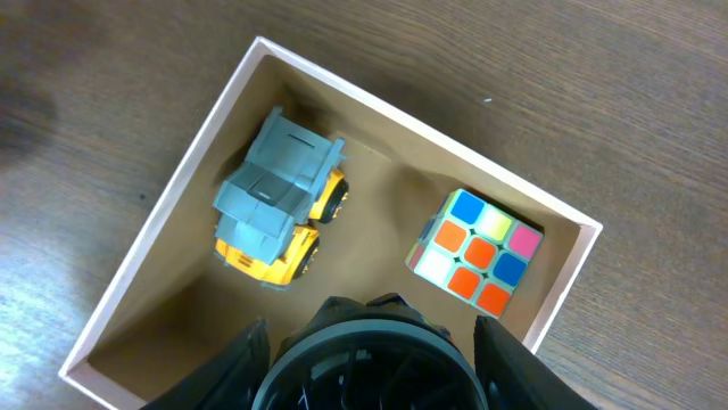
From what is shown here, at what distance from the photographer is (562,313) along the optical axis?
264 mm

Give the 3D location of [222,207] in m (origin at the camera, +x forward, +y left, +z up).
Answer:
(0.197, 0.074, -0.002)

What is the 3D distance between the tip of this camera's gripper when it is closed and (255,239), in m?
0.123

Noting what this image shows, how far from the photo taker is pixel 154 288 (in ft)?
0.678

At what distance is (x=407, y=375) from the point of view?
0.258ft

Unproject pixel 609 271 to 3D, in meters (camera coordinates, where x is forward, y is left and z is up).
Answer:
(0.265, -0.180, -0.049)

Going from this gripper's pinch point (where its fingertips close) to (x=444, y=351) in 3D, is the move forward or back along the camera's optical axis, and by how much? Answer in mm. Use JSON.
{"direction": "back", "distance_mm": 17}

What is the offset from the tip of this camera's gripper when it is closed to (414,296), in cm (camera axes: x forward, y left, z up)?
(17.2, -3.9, -3.2)

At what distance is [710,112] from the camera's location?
27.3cm

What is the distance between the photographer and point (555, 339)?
0.263 m

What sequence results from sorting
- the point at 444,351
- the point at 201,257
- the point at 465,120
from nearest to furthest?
the point at 444,351 → the point at 201,257 → the point at 465,120

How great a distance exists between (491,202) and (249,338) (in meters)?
0.177

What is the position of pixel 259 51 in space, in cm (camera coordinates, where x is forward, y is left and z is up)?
(18.0, 4.9, 7.4)

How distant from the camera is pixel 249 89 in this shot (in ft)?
0.614

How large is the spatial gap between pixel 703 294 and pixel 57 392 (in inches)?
18.74

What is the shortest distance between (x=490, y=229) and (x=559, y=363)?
0.429 feet

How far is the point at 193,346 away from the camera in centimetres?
25.9

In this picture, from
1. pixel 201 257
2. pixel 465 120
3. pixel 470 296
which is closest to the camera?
pixel 470 296

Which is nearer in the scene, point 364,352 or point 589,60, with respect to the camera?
point 364,352

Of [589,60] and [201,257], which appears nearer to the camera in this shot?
[201,257]

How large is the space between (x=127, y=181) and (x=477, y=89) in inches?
10.86

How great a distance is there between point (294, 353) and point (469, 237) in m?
0.154

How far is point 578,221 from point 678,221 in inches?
6.46

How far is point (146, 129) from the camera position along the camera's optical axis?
284mm

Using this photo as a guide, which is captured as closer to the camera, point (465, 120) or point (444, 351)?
point (444, 351)

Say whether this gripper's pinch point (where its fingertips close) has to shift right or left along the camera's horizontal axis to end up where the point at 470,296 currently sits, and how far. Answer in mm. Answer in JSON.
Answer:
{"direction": "right", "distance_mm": 62}

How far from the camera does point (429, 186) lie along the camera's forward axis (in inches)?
10.64
